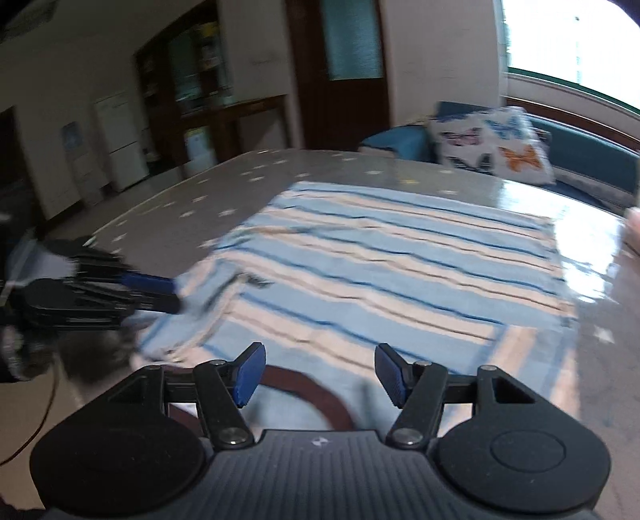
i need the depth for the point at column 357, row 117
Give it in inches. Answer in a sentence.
I'd estimate 86.4 inches.
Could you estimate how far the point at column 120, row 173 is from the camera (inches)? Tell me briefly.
About 127.0 inches from the camera.
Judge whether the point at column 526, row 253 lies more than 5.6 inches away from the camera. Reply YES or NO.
YES
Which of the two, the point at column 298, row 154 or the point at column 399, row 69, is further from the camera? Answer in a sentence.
My answer is the point at column 399, row 69.
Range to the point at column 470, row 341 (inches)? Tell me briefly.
Roughly 8.4 inches.
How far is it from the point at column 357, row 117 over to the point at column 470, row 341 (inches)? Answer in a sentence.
It's about 95.4 inches.
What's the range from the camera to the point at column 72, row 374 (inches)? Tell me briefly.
About 8.7 inches from the camera.
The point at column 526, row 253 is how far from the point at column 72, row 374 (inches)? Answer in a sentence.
I get 21.1 inches.
